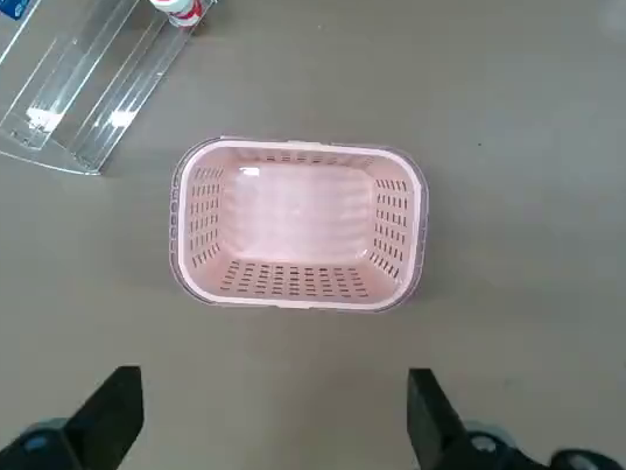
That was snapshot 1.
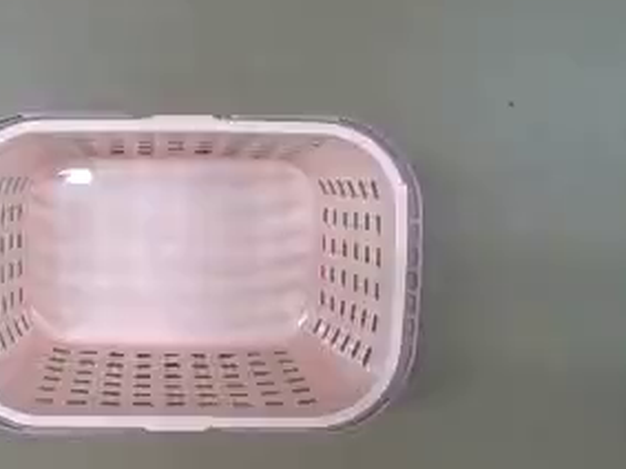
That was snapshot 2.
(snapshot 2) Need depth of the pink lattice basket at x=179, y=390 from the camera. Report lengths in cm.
59.6

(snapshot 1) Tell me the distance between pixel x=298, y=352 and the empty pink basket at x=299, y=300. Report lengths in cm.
21.2

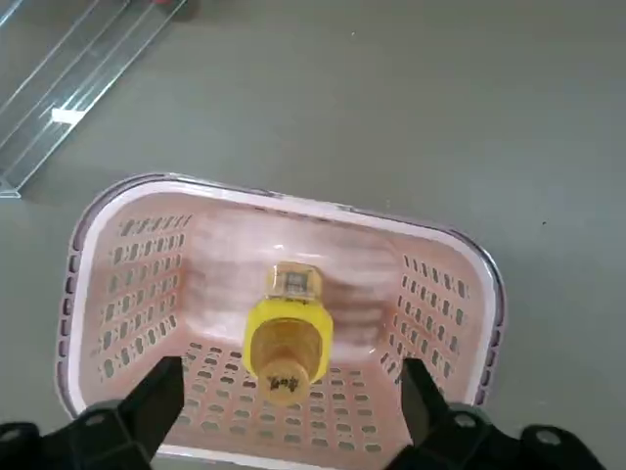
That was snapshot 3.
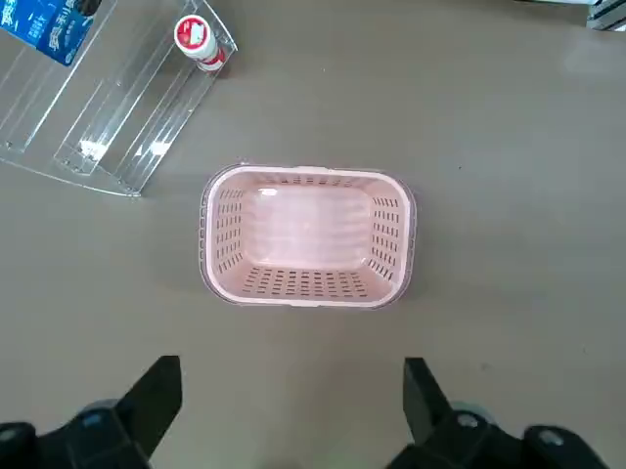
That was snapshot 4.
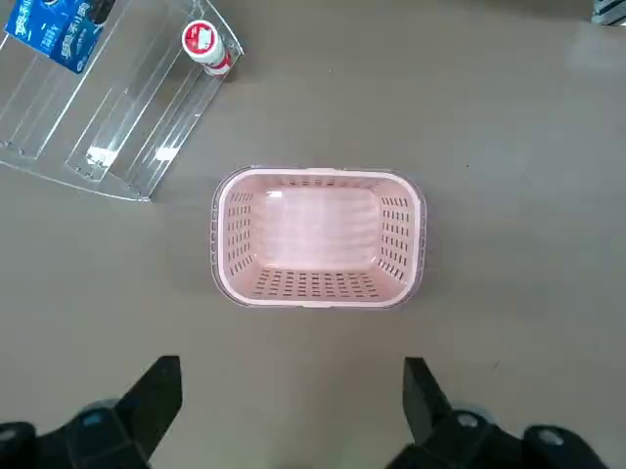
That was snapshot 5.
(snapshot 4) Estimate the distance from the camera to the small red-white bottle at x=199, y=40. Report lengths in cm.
55.0

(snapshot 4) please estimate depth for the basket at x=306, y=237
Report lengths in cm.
70.2

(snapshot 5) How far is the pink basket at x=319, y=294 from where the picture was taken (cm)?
58.0

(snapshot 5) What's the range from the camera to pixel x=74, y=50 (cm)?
44.4

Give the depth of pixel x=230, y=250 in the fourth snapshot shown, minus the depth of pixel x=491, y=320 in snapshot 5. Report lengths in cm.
-11.2

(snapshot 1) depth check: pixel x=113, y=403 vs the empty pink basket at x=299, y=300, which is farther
empty pink basket at x=299, y=300

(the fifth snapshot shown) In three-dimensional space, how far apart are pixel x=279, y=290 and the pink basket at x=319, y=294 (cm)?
6.4

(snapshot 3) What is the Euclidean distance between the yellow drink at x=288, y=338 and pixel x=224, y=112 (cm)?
27.5

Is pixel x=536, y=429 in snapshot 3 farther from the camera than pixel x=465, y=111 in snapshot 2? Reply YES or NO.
NO

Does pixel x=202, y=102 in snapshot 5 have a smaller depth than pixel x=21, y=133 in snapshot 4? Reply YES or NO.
NO

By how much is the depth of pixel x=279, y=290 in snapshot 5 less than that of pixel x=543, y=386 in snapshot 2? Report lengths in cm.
17.2

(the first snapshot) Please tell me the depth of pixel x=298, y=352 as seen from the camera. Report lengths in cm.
73.6

